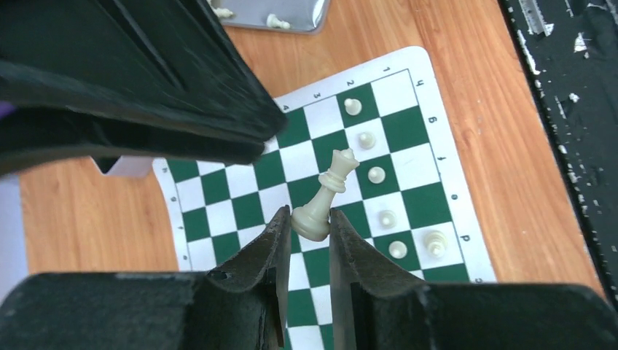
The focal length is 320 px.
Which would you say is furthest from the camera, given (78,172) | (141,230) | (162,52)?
(78,172)

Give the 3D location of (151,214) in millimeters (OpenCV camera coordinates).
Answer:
(-211, 46, 405)

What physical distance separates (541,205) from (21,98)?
322 mm

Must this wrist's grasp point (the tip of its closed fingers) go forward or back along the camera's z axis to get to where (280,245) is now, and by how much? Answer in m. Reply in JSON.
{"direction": "back", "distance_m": 0.046}

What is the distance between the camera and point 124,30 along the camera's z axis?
0.097 meters

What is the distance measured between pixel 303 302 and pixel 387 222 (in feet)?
0.396

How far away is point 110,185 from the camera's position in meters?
0.435

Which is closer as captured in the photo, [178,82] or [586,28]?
[178,82]

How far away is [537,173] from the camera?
260 mm

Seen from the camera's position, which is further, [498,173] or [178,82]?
[498,173]

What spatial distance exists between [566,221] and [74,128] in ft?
1.077

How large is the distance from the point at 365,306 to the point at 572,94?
293mm

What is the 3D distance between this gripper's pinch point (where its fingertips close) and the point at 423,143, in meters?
0.182

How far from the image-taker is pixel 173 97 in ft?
0.328

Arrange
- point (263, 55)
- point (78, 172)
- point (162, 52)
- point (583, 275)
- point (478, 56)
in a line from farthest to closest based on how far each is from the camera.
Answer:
point (78, 172)
point (263, 55)
point (478, 56)
point (583, 275)
point (162, 52)

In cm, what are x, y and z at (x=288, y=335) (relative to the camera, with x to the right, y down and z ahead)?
(-2.8, 16.4, 32.8)

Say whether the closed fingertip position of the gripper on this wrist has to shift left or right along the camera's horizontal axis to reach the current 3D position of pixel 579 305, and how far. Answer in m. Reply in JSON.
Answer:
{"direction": "right", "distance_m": 0.029}

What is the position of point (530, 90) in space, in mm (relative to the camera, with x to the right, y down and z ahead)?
(185, -75, 267)

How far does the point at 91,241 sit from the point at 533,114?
1.807ft

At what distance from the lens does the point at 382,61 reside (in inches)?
12.18

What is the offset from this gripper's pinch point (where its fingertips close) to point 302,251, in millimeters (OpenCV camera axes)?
(-12, 58, 178)

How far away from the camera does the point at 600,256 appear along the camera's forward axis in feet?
0.798

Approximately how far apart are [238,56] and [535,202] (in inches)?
10.44

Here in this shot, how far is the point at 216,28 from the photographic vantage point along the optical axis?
107 mm

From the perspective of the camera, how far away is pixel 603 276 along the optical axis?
24.2 cm

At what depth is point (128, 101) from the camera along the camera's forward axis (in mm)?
93
